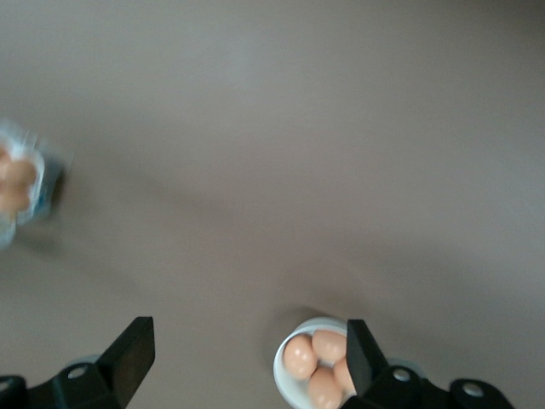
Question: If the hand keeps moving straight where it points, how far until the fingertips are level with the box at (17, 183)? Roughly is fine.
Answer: roughly 27 centimetres

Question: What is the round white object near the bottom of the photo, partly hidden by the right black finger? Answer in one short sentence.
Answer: It is a white bowl.

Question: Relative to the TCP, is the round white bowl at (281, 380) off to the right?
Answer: yes

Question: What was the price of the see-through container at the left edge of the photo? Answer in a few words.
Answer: Can't tell from the photo.

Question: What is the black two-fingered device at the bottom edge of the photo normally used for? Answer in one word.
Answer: Gripping

